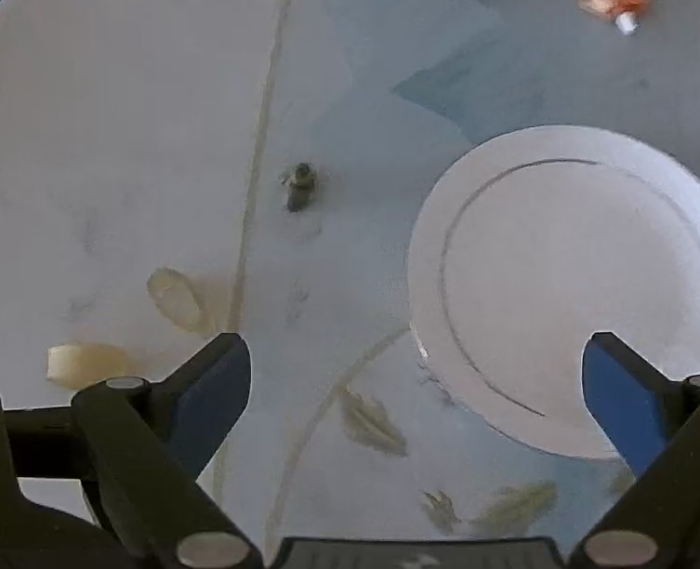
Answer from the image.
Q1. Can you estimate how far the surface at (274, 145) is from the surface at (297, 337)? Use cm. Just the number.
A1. 9.8

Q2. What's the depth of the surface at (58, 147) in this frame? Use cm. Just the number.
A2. 33.1

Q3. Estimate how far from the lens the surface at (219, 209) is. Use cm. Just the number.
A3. 31.5

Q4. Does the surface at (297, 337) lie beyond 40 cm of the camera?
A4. no

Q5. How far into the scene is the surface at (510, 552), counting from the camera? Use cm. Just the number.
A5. 6.4

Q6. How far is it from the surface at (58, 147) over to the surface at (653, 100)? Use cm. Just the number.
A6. 31.6

